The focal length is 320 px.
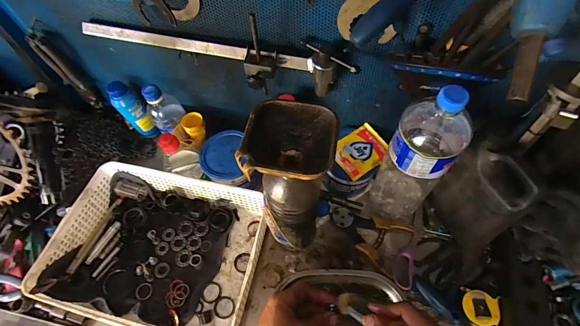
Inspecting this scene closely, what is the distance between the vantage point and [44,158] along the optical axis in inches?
17.03

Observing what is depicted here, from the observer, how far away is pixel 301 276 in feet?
1.753

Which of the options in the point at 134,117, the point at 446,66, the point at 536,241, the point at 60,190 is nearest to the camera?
the point at 446,66

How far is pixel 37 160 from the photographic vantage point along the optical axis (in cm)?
42.5

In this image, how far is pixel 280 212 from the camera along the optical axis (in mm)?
430

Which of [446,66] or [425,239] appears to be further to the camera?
[425,239]

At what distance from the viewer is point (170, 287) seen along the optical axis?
538mm

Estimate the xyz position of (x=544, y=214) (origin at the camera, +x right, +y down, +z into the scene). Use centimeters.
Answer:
(35.7, 7.3, 44.7)

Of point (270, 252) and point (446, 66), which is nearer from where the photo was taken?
point (446, 66)

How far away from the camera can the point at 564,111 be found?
14.99 inches

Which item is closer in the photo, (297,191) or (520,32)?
(520,32)

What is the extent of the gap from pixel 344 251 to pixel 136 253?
375mm

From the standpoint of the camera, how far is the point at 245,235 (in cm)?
59.3

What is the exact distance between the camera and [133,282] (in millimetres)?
547

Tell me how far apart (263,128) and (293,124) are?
34 millimetres

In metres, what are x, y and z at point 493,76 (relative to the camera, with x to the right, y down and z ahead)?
(0.253, -0.108, 0.396)

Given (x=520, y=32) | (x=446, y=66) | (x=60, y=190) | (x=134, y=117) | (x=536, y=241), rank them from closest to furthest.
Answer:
(x=520, y=32) < (x=446, y=66) < (x=60, y=190) < (x=536, y=241) < (x=134, y=117)

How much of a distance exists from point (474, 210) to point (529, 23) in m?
0.390

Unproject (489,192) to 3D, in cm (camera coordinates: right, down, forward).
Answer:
(28.7, 4.3, 45.9)

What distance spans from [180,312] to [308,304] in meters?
0.216

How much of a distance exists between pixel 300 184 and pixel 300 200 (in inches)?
0.90

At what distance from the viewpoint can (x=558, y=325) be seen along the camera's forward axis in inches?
17.63

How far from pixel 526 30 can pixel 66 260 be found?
2.173 feet
